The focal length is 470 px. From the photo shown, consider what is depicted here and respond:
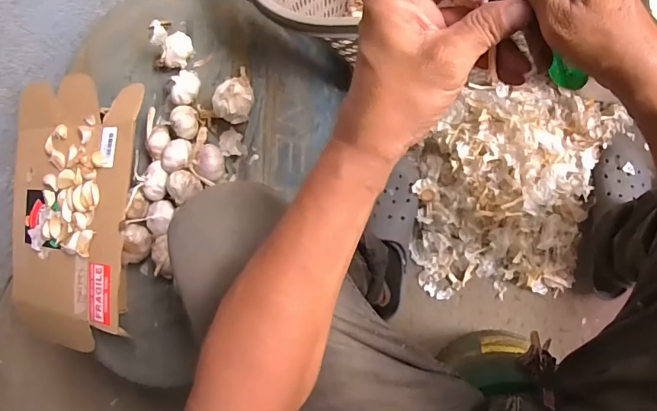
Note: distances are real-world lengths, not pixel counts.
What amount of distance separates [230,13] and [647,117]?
21.19 inches

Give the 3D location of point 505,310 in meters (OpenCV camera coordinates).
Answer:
(0.319, 0.190, 0.787)

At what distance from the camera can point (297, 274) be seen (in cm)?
29.9

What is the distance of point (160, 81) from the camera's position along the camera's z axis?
618mm

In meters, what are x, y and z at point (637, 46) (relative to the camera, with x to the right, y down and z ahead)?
(0.161, -0.095, 0.205)

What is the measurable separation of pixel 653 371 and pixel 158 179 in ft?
1.947

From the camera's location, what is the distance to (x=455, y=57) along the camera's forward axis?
0.795 ft

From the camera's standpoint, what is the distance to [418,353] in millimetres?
432

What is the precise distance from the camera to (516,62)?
0.910 ft

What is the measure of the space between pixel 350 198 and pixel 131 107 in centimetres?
40.4

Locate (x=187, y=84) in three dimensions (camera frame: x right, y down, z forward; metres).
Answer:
(-0.189, -0.158, 0.578)

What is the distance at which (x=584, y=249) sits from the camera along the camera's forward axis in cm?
73.2

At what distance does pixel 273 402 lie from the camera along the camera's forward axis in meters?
0.315

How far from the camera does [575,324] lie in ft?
2.424

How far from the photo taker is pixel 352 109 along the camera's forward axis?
0.888ft
